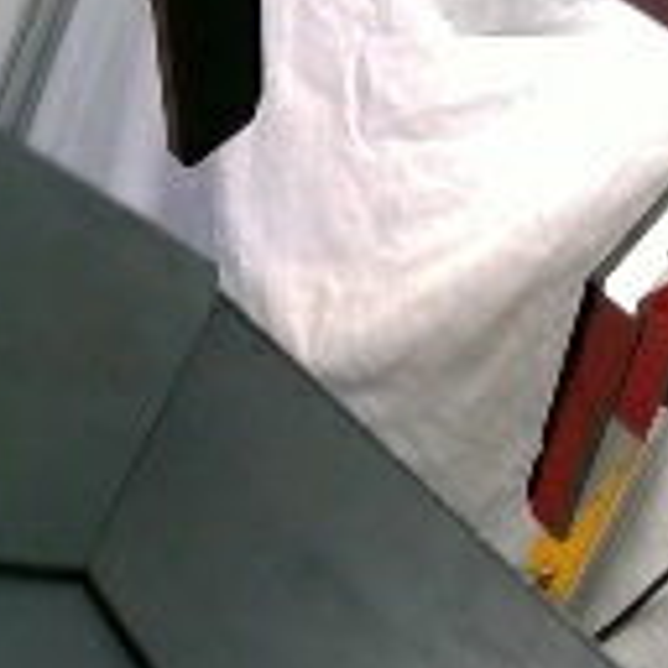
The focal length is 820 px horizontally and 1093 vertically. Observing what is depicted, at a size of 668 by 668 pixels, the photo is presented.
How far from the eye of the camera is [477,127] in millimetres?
699

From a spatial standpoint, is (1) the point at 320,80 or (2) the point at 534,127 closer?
(2) the point at 534,127

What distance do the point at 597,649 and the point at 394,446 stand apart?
21.9cm

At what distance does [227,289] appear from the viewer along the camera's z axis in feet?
2.465

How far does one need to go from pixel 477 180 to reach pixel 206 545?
1.050ft

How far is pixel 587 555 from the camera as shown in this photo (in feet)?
1.801

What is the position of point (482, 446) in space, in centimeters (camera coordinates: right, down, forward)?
(11.4, 6.6, 63.0)

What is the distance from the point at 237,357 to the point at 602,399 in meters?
0.484

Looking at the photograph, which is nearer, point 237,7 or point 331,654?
point 237,7

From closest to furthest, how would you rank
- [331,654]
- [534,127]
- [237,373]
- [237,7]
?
[237,7], [331,654], [237,373], [534,127]

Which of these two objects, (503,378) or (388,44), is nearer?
(503,378)

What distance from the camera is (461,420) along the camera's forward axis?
25.05 inches

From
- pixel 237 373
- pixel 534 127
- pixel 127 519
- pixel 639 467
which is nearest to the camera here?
pixel 127 519

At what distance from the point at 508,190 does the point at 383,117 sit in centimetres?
14.0

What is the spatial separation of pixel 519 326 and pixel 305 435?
176 millimetres

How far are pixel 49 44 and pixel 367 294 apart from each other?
52.7cm

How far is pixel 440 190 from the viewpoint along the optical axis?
692 millimetres

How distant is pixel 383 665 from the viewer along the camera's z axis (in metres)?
0.467

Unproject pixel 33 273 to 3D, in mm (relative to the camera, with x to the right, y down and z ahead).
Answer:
(-189, -28, 515)

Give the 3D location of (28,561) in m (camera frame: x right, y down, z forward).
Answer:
(-0.181, 0.101, 0.472)

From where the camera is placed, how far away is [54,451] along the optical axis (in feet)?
1.651

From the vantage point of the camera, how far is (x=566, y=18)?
2.279 ft

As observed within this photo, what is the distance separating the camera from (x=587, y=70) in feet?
2.193
